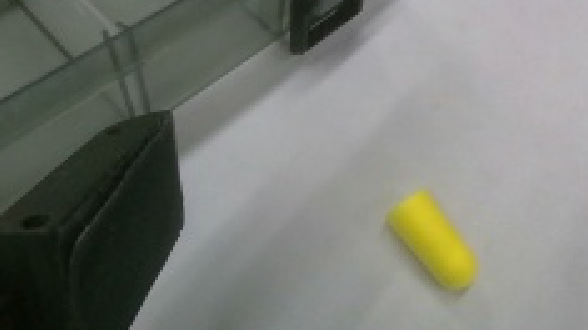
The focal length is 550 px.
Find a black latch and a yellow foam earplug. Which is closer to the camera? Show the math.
Black latch: pixel (329, 13), depth ~ 15.1 cm
Yellow foam earplug: pixel (431, 241), depth ~ 12.9 cm
Comparison: 12.9 < 15.1
Closer: yellow foam earplug
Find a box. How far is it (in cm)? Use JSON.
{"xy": [3, 18], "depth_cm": 14.9}
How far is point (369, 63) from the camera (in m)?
0.17
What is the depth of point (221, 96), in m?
0.15
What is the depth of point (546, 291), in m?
0.14
